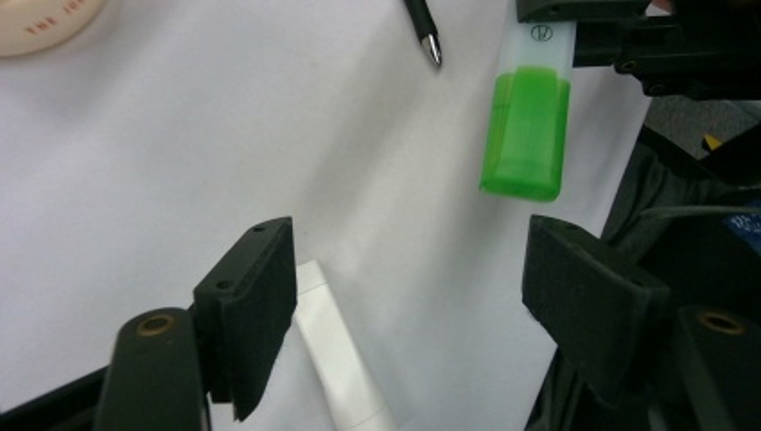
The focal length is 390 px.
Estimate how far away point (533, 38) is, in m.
0.14
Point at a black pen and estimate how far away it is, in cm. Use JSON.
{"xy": [426, 31], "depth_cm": 21.6}
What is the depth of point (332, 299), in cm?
17.1
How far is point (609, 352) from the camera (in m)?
0.07
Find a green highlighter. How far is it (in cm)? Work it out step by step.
Pixel: (521, 173)
Edges: (518, 195), (544, 23)
Size in pixels = √((544 − 518)² + (195 − 23)²) = 174 px
Physical size ≈ 6.4 cm
Depth = focal length × physical size ÷ size in pixels = 390 × 6.4 ÷ 174 = 14.3 cm
